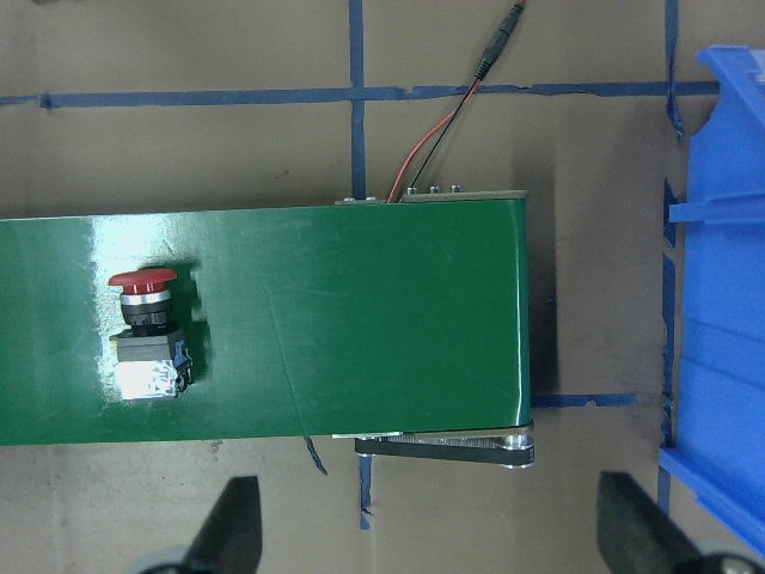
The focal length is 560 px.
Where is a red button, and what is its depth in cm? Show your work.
Location: (141, 281)
Edges: (109, 281), (166, 281)
Size in the image = 166 - 109 = 57 px
Real size ≈ 3.7 cm
Distance from the camera = focal length * real size / size in the image = 560 * 3.7 / 57 = 36.4 cm
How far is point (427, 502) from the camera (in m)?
0.449
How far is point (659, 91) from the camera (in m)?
0.420
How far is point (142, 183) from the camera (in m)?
0.425
